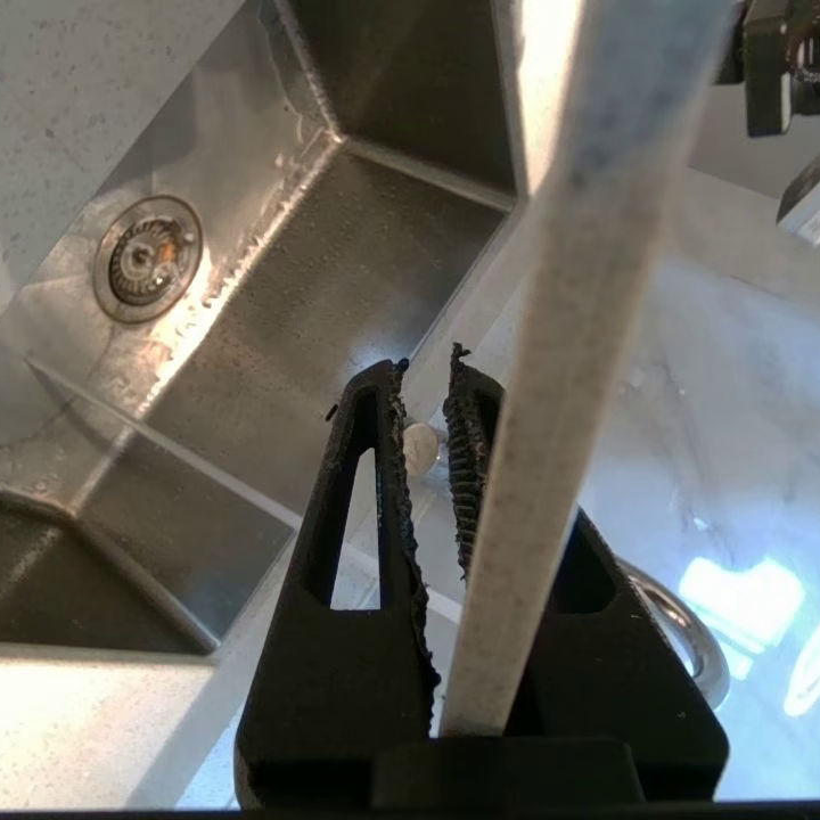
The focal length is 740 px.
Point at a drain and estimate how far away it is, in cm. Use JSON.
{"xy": [146, 263], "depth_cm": 64.0}
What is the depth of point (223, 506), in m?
0.67
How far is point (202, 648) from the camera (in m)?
0.60
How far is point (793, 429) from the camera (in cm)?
68.9
